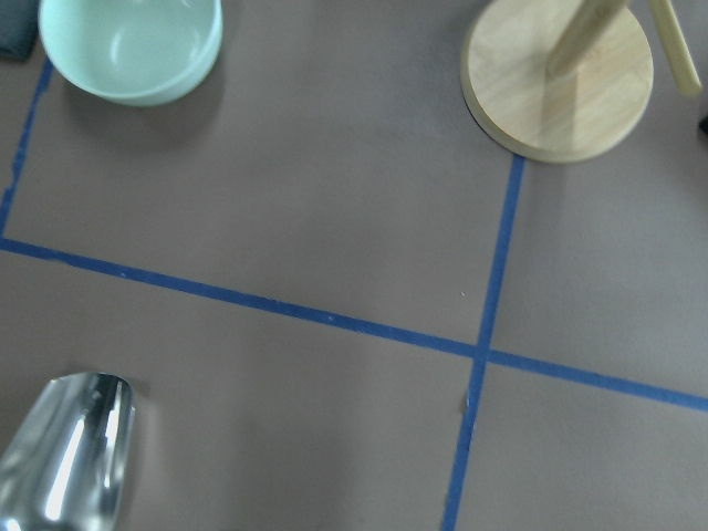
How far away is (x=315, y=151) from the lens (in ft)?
1.37

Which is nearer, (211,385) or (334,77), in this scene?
(211,385)

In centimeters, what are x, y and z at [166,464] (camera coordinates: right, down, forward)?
(-14.4, 15.3, 39.0)

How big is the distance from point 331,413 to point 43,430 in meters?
0.21

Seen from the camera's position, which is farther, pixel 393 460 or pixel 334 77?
pixel 334 77

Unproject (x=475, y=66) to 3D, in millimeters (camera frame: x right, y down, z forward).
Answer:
(95, -157, 407)

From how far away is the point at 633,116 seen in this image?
0.40 metres

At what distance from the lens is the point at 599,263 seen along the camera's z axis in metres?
0.40

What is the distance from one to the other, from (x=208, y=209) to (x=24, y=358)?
7.35 inches

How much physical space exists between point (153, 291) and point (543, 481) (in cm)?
33.3

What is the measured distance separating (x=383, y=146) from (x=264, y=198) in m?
0.10

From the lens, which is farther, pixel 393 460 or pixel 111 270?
pixel 111 270

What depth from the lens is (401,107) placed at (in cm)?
41.8

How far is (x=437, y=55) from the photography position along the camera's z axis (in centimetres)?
42.2

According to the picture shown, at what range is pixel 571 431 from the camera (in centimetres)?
38.3

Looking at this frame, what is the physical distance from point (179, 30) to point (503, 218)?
304 mm

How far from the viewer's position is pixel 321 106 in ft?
1.38

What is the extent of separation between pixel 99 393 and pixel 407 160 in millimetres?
297

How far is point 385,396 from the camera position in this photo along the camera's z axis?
391mm

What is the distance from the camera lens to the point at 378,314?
39.9cm

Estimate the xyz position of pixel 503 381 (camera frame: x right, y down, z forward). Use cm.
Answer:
(11.3, 8.9, 38.9)
